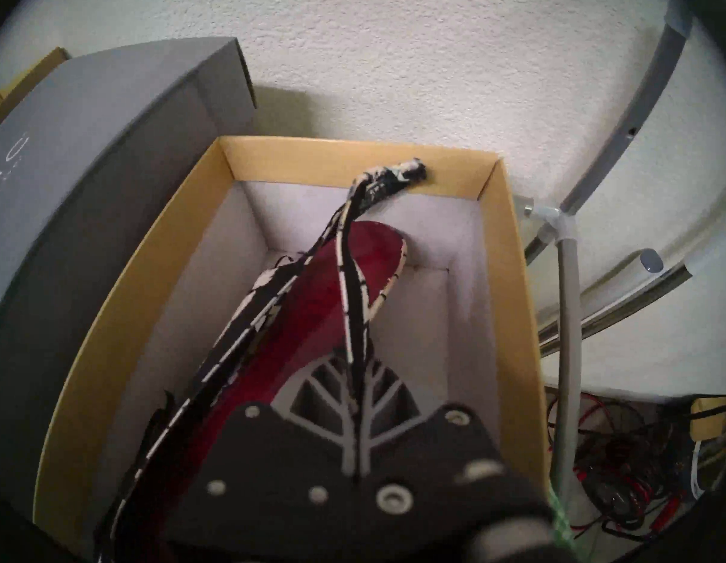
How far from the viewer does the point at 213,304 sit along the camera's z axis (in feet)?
0.550

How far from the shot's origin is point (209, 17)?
0.168m

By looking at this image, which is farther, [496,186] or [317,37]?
[317,37]

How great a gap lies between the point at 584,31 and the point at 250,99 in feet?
0.658

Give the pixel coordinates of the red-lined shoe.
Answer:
[330,299]

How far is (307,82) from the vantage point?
20.7 cm

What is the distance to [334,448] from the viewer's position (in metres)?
0.065

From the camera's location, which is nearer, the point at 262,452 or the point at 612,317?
the point at 262,452

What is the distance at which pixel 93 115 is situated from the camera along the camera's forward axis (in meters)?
0.103

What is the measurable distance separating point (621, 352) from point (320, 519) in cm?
70.2

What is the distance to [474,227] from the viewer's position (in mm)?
164

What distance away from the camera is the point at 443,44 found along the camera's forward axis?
161 mm

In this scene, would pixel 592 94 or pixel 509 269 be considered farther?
pixel 592 94

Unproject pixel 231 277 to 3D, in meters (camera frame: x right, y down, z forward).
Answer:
(-0.085, -0.003, 0.183)

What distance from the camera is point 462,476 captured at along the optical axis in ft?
0.184

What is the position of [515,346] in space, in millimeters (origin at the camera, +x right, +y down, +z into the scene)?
(53, 23, 99)

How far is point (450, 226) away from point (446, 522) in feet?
0.526

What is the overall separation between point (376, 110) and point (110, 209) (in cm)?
19.2
